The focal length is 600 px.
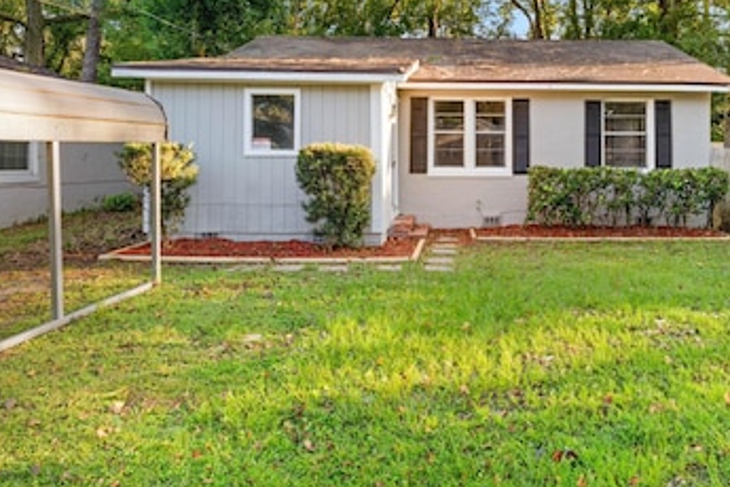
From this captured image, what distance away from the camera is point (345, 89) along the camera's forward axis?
911 centimetres

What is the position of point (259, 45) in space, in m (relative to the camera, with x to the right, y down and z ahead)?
(-2.26, -4.45, 13.56)

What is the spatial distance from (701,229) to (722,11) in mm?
9895

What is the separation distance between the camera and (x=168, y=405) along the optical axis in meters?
4.02

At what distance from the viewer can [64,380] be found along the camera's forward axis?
14.9 feet

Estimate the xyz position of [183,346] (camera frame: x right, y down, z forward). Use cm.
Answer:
(-135, 76, 514)

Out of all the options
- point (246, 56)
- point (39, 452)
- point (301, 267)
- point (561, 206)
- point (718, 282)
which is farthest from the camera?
point (246, 56)

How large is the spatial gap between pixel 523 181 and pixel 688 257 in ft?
12.3

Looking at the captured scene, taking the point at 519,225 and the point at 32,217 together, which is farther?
the point at 32,217

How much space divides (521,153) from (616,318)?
6312 mm

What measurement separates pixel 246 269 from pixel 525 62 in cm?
757

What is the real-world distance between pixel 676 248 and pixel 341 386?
6605 mm

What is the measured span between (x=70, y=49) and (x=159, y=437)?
23.1 metres

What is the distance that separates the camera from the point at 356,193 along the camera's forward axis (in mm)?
8673

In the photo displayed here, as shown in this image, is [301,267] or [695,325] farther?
[301,267]

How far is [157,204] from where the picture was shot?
7.26 m

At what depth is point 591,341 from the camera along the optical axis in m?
4.52

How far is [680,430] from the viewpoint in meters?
3.08

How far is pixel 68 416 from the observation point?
3.97 m

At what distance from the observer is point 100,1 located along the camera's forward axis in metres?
17.9

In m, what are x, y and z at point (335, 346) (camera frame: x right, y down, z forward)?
(-0.18, 0.76, 4.82)

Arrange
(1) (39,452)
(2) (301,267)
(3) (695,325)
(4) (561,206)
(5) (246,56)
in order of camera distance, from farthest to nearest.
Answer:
(5) (246,56)
(4) (561,206)
(2) (301,267)
(3) (695,325)
(1) (39,452)

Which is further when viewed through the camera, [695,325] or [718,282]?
[718,282]
